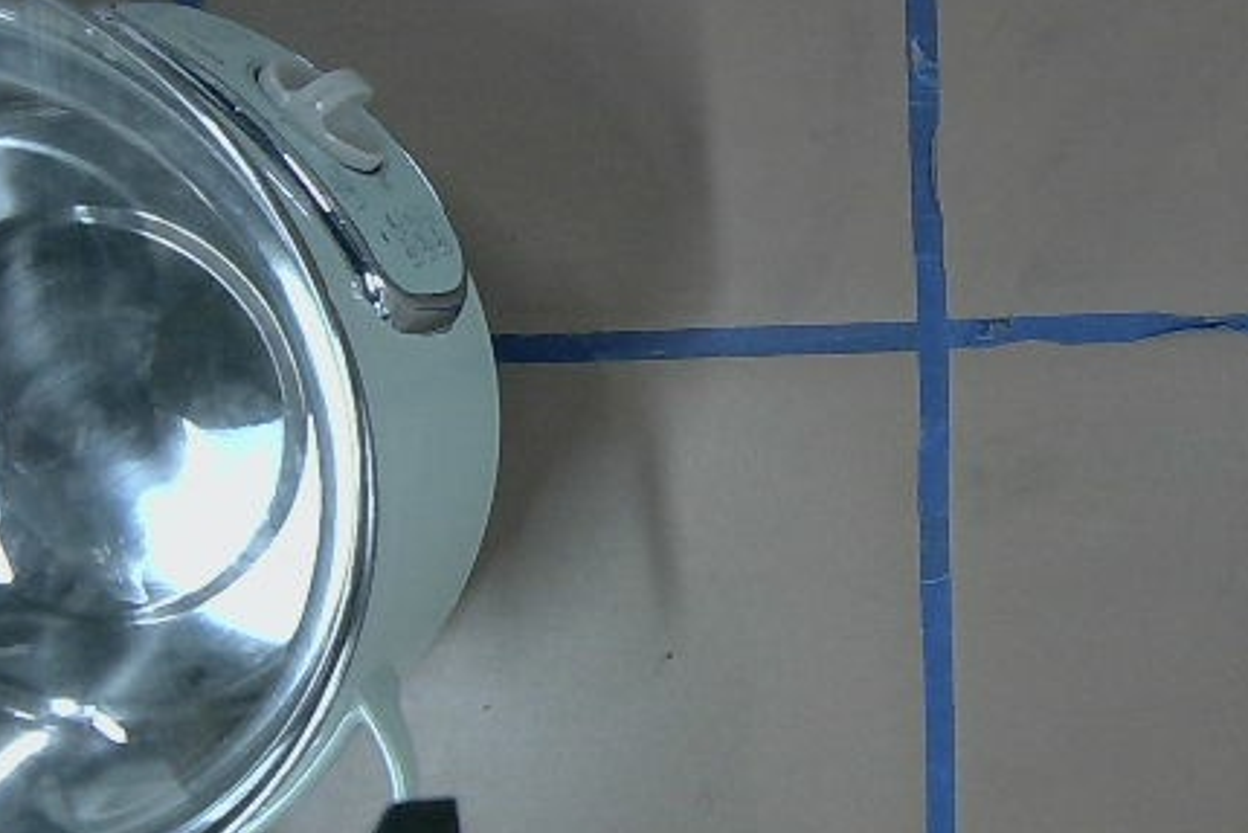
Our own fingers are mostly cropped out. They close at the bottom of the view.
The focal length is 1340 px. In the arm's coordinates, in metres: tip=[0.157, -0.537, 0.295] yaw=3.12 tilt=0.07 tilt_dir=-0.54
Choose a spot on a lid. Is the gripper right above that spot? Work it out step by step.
Lid: pixel (103, 669)
Where the gripper would land: (852, 455)
Gap right in the image ≈ -0.234 m
Gap up in the image ≈ -0.059 m
Image right, in the arm's axes = (cos(yaw), sin(yaw)) = (cos(3.12), sin(3.12)) = (-1.000, 0.022)
Image up, in the arm's axes = (-sin(yaw), cos(yaw)) = (-0.022, -1.000)
Move = gap right · image right + gap up · image up = -0.234 · (-1.000, 0.022) + (-0.059) · (-0.022, -1.000) = (0.235, 0.054) m
New position = tip + move = (0.157, -0.537) + (0.235, 0.054) = (0.392, -0.483) m
Length of the move = √(0.235² + 0.054²) = 0.241 m
Lined up (within 0.02 m)? 0.241 ≥ 0.02, so no
